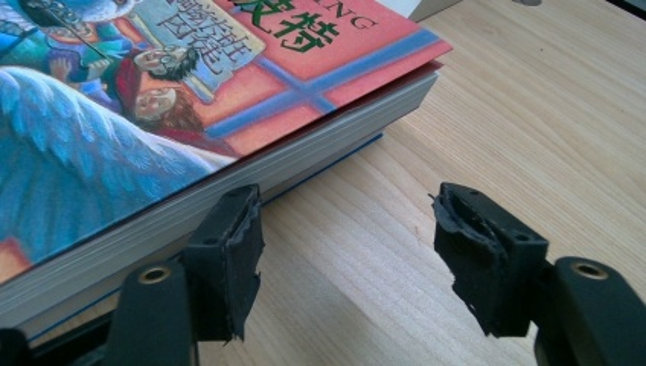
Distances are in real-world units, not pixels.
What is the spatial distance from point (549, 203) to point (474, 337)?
92mm

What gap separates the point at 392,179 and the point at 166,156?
0.112 meters

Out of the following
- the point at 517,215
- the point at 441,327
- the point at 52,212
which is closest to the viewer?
the point at 52,212

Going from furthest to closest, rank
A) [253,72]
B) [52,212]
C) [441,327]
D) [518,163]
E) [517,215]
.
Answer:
[518,163] > [517,215] > [441,327] > [253,72] > [52,212]

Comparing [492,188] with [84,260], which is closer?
[84,260]

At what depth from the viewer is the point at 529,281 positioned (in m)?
0.070

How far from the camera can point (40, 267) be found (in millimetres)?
71

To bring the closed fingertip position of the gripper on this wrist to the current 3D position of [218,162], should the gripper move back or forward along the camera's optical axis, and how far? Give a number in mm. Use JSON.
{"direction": "back", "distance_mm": 26}

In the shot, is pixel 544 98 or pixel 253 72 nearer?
pixel 253 72

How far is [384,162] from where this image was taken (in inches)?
6.80

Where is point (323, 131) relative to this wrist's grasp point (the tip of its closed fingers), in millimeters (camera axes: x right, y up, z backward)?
(-8, 25, 7)

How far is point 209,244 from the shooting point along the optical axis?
0.213 ft

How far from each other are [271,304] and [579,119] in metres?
0.235

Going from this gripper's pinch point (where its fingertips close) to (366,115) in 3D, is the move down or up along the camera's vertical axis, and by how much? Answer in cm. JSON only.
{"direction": "up", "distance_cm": 3.2}

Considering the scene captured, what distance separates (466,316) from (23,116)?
0.551 ft

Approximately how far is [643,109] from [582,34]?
0.092 meters

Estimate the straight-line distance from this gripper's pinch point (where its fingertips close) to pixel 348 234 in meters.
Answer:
0.038

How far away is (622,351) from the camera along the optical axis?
0.048 m

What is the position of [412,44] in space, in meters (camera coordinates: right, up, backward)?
(0.034, 0.052, -0.123)

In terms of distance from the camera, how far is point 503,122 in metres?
0.207

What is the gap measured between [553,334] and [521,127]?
177 mm

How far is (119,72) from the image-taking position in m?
0.106

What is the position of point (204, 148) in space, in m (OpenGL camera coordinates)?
(-0.031, 0.010, -0.089)

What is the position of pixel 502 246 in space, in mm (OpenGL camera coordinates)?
(40, -14, -72)

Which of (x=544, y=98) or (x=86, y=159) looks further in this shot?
(x=544, y=98)

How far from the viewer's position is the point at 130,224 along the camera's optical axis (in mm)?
79

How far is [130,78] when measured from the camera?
0.105m
